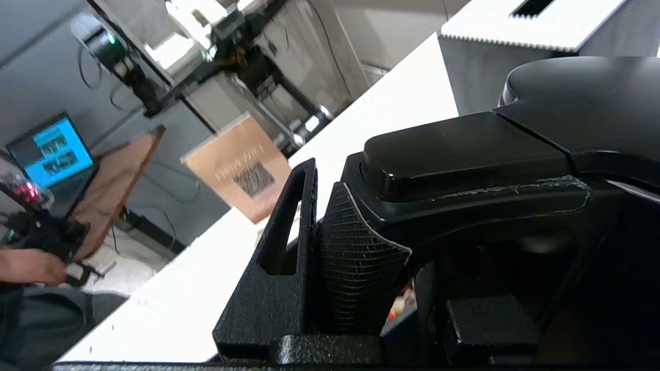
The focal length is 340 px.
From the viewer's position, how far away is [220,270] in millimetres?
494

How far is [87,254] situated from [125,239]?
1.450 ft

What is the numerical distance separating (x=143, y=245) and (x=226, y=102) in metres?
0.757

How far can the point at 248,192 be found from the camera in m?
0.467

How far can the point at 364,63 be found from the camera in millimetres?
1661

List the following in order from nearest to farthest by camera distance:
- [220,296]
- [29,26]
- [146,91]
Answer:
[220,296], [146,91], [29,26]

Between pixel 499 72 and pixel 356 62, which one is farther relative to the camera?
pixel 356 62

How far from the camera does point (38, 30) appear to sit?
5.304 feet

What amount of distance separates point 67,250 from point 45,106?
1355 millimetres

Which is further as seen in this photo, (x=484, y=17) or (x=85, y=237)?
(x=85, y=237)

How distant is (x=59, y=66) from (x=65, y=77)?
0.221 ft

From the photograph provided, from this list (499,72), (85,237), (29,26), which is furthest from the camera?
(29,26)

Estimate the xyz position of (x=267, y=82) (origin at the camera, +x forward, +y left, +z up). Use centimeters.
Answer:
(131.5, 24.9, 42.5)

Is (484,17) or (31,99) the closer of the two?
(484,17)

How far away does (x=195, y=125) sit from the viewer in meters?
1.590

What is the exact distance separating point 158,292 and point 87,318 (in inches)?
9.42

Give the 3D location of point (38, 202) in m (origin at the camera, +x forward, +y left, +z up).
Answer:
(0.818, 0.724, -0.030)

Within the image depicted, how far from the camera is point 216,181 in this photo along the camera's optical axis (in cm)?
43.4

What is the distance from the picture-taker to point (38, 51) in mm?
1640

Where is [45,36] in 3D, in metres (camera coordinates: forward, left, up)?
(1.632, 1.411, 0.760)

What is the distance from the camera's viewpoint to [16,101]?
1696 millimetres

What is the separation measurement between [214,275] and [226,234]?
0.245ft

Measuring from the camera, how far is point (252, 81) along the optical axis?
4.183 ft
